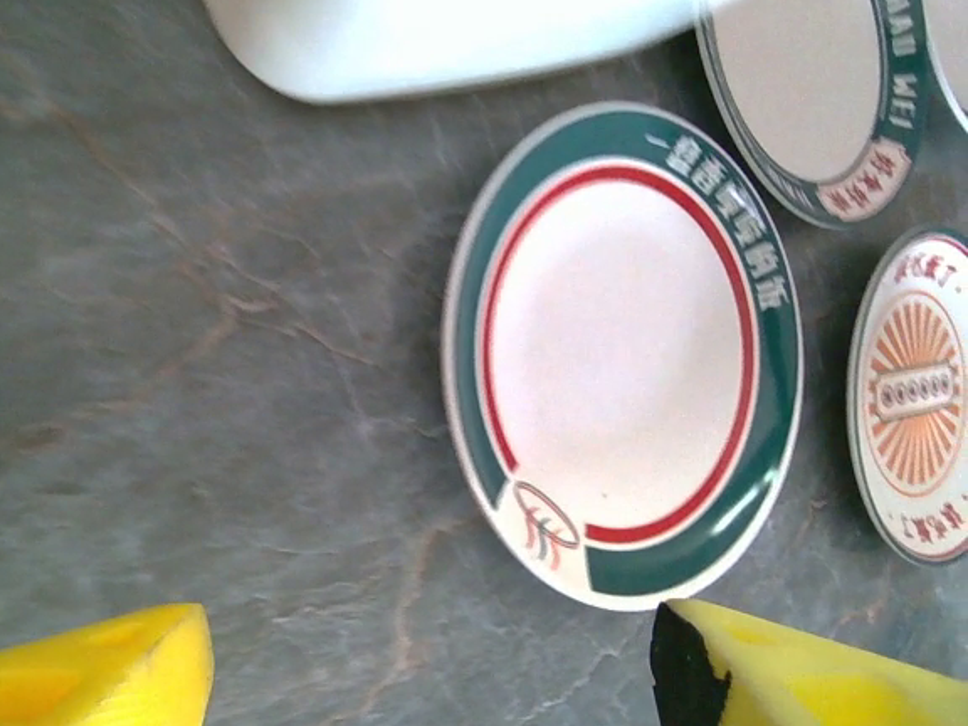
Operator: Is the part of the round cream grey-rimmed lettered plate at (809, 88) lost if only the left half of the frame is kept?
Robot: yes
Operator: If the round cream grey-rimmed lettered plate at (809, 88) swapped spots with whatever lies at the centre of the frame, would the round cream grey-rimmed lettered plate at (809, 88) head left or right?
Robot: left
